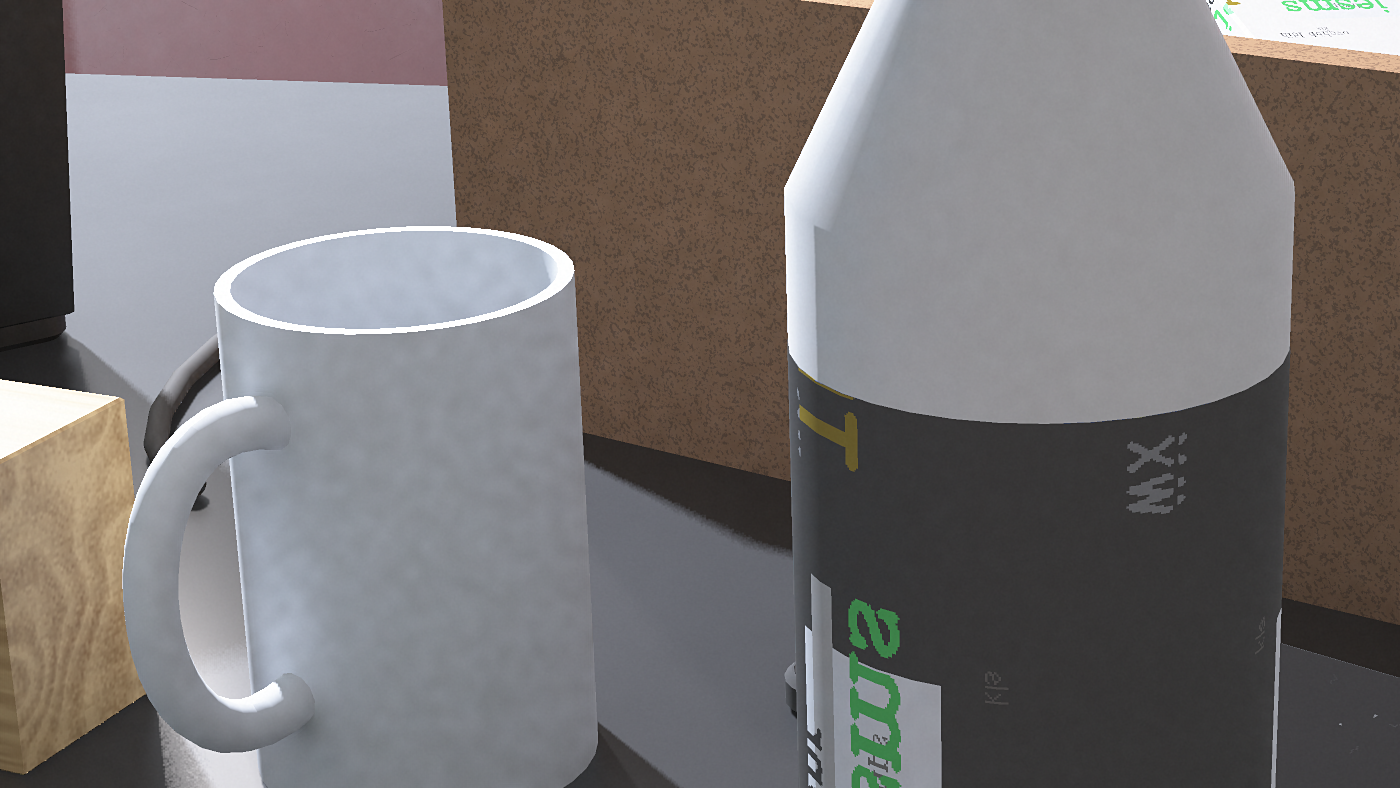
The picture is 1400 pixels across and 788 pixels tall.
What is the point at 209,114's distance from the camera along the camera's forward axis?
1.095 metres

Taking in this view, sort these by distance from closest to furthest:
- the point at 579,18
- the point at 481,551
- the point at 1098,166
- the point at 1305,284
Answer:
the point at 1098,166, the point at 481,551, the point at 1305,284, the point at 579,18

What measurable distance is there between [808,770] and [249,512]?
169 millimetres

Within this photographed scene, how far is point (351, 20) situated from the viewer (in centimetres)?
412.1

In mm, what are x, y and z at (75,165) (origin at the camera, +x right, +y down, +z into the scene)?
(-218, -80, 1032)

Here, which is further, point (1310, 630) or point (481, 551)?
point (1310, 630)

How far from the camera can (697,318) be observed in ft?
2.385

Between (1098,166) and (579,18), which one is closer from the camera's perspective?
(1098,166)

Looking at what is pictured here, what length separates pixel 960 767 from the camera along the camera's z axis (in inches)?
15.66

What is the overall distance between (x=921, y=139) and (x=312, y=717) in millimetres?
227

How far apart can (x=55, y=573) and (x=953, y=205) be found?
0.895 ft

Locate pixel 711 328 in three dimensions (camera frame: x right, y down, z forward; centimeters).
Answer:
(0.3, -1.6, 72.5)

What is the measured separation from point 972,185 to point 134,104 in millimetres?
784

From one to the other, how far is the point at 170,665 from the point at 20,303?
33.1 centimetres

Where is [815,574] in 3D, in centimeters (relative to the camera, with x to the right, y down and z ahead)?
(1.6, 2.5, 40.8)

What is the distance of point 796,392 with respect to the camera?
40.6 centimetres

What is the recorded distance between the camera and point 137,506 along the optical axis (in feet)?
1.711

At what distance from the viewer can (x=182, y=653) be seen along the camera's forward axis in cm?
52.9

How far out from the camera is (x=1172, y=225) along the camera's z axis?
1.228 ft

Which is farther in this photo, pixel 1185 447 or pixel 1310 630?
pixel 1310 630

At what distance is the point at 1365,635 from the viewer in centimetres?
62.8

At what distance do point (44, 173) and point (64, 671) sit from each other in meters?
0.261

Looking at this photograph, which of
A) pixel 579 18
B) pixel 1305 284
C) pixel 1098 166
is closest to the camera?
pixel 1098 166
